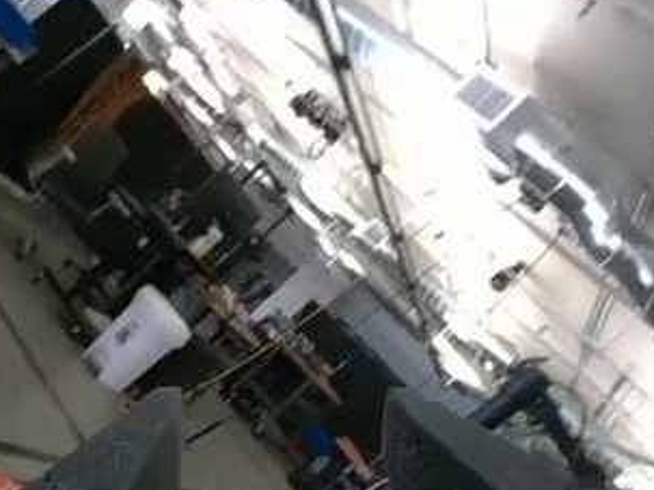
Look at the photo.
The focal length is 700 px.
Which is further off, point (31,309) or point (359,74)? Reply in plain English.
Point (359,74), by depth.
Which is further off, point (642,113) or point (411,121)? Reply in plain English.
Point (411,121), by depth.
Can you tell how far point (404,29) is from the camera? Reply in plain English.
About 16.2 feet.
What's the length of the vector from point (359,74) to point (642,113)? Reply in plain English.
roughly 6.3 feet
